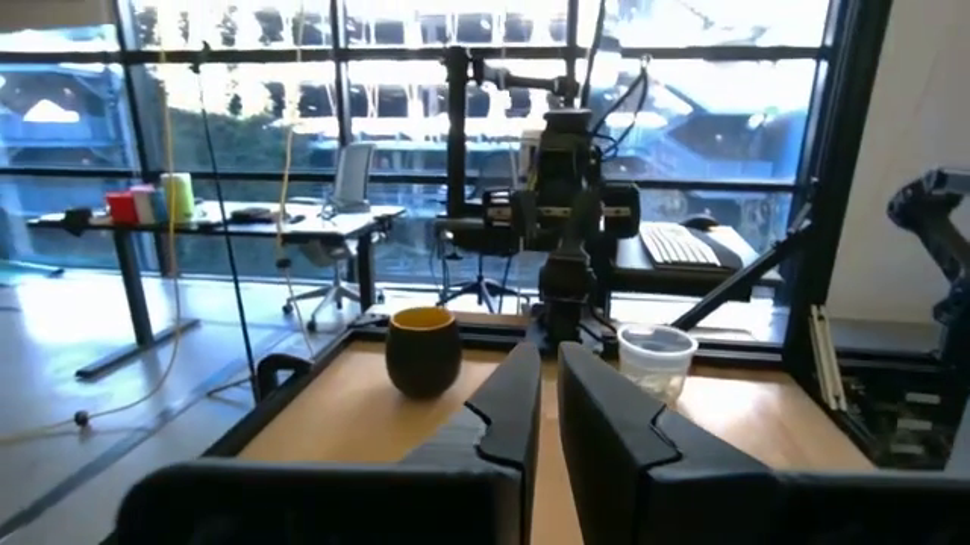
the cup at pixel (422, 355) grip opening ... 10.1 cm
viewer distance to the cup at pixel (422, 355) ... 63.8 cm
